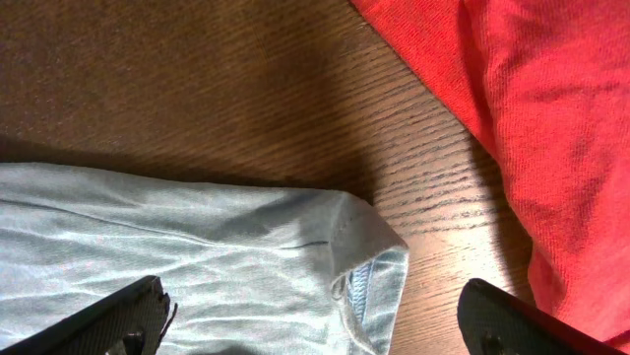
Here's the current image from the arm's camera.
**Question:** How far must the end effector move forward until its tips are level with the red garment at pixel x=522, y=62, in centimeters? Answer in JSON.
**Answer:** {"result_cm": 2.8}

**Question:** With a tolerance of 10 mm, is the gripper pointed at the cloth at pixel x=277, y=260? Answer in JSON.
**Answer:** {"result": false}

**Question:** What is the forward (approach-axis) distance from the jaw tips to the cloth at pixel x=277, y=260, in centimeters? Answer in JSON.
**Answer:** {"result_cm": 3.8}

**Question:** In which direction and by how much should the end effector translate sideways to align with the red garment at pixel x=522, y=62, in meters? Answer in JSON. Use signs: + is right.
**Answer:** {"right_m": 0.063}

